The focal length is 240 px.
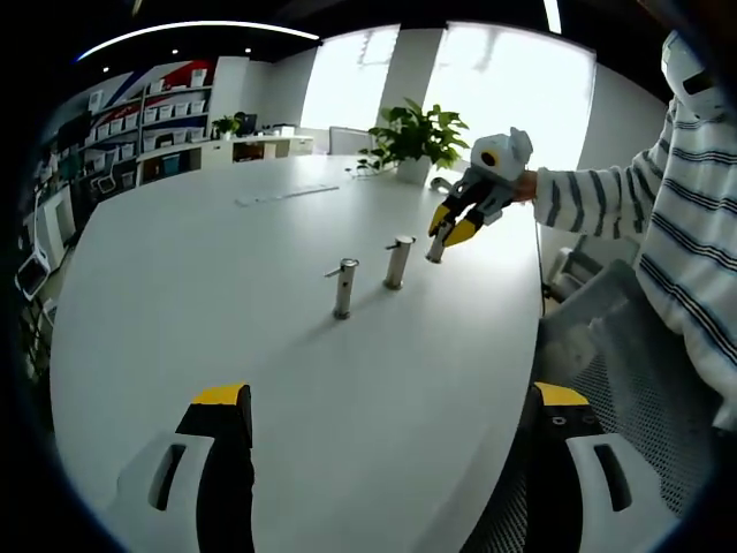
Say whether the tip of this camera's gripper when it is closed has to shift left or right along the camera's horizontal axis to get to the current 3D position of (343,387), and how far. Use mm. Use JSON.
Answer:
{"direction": "left", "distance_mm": 37}

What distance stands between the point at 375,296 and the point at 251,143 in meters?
3.795

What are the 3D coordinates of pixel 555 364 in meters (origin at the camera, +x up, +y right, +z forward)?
(-0.113, 0.235, 0.263)

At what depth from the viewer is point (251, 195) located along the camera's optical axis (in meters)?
0.499

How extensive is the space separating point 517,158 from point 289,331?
0.344 metres

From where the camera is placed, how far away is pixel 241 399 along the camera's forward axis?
0.267 feet

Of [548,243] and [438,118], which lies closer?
[438,118]

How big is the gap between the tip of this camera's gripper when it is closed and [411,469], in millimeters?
76

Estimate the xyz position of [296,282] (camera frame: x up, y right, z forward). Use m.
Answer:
(0.000, -0.104, 0.276)

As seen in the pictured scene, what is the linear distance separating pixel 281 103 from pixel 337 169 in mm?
4375

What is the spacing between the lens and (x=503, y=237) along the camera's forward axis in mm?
613

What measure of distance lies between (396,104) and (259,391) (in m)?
3.171

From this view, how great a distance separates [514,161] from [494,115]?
242.8 centimetres

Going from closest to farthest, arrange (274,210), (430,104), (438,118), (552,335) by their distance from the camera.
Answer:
(552,335)
(274,210)
(438,118)
(430,104)

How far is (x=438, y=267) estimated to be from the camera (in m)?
0.379

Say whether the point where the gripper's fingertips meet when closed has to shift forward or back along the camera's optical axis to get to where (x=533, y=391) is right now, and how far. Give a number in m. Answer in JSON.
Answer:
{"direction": "back", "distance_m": 0.022}

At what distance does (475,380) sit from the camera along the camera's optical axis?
0.211m

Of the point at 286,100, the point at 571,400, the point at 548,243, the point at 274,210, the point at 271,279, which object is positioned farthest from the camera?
the point at 286,100

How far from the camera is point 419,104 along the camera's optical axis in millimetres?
2239

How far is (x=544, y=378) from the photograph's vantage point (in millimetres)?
263

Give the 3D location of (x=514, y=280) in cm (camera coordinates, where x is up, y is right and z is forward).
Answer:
(0.4, 23.8, 40.7)

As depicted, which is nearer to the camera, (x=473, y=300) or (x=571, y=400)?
(x=571, y=400)

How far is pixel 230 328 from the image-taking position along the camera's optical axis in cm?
19.8

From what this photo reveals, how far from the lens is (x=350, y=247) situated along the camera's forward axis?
37.4 centimetres

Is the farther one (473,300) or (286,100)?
(286,100)

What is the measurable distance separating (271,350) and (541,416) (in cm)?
20.2

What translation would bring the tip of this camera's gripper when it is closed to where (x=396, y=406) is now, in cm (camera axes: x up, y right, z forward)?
(-4.0, 0.6, 6.2)
